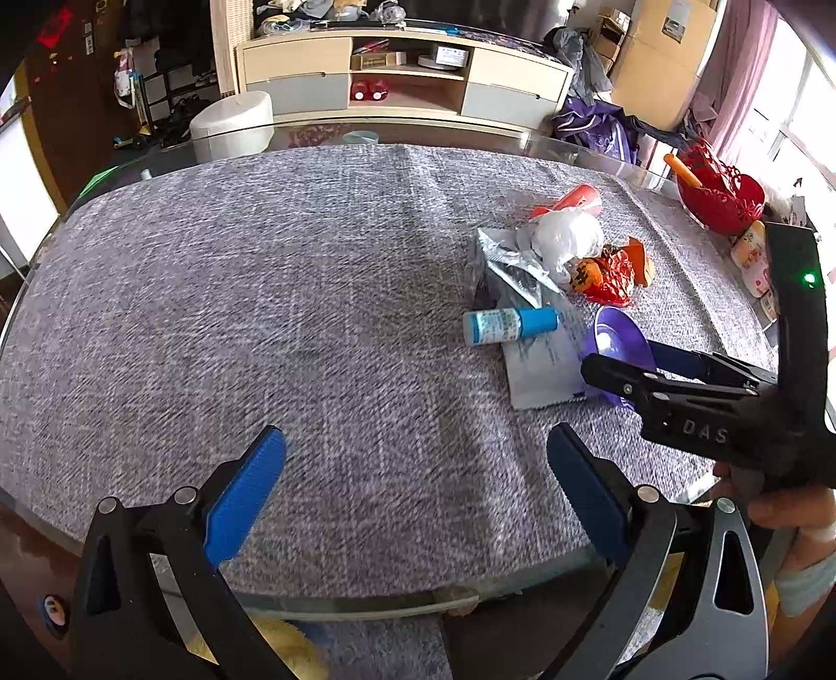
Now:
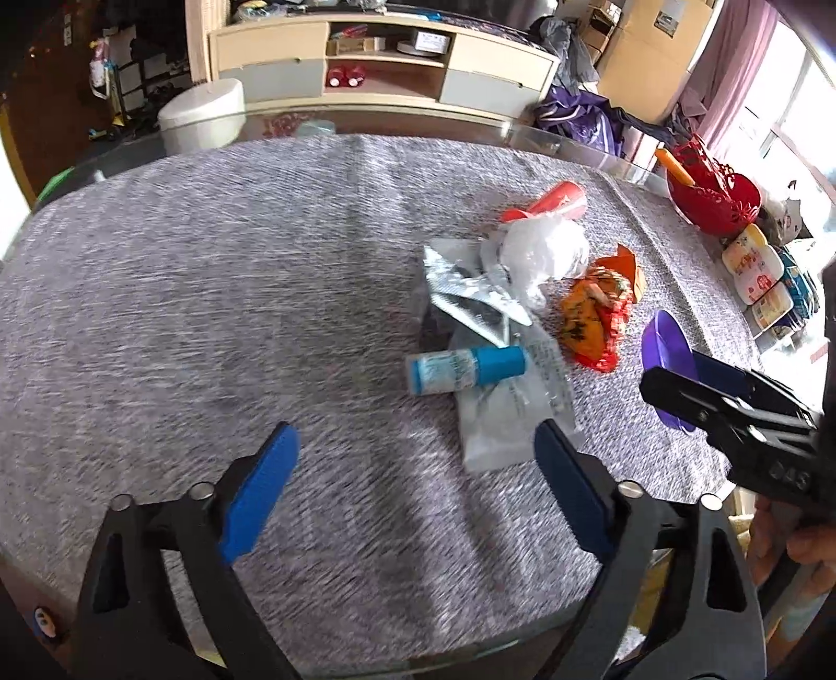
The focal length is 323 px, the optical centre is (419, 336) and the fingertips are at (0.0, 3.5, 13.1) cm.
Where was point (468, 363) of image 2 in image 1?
[513, 317]
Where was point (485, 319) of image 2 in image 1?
[524, 286]
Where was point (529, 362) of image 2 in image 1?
[559, 323]
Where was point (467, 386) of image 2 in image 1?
[513, 337]
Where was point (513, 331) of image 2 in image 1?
[545, 300]
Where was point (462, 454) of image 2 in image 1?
[509, 395]
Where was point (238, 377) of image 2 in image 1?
[318, 334]
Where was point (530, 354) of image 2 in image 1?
[559, 318]
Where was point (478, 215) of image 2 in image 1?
[510, 213]
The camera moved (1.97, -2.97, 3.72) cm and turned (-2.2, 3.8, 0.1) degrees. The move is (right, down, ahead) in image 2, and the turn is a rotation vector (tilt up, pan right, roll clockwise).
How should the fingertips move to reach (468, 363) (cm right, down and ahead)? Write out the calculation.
In image 1: (513, 317)
Lens distortion: small
With the camera's turn undone = (513, 317) rotated by (2.2, -3.8, -0.1) degrees = (490, 305)
Shift in y = 305 - 363 = -58 px
Pixels from centre = 305 - 336 = -31 px
Depth = (focal length * move down - pixels from centre * move ahead) / shift = (323 * (-2.97) - (-31) * 3.72) / (-58) = (-959.31 - (-115.32)) / (-58) = -843.99 / (-58) = 14.6 cm
Right of the camera = (x - centre x) * depth / focal length = (468 - 419) * 14.6 / 323 = 2.2 cm
Down from the camera = (y - centre y) * depth / focal length = (363 - 336) * 14.6 / 323 = 1.2 cm
Offset = (right, down, depth) - fingertips = (2.2, 1.2, 14.6) - (0.0, 3.5, 13.1) = (2.2, -2.3, 1.5) cm
Between the fingers? no
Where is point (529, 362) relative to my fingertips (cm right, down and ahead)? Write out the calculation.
In image 1: (559, 323)
Lens distortion: small
With the camera's turn undone = (559, 323) rotated by (2.2, -3.8, -0.1) degrees = (534, 311)
Shift in y = 311 - 362 = -51 px
Pixels from centre = 311 - 336 = -25 px
Depth = (focal length * move down - pixels from centre * move ahead) / shift = (323 * (-2.97) - (-25) * 3.72) / (-51) = (-959.31 - (-93)) / (-51) = -866.31 / (-51) = 17.0 cm
Right of the camera: about 6.1 cm
Down from the camera: about 1.4 cm
Offset = (right, down, depth) - fingertips = (6.1, 1.4, 17.0) - (0.0, 3.5, 13.1) = (6.1, -2.1, 3.9) cm
Between the fingers? no
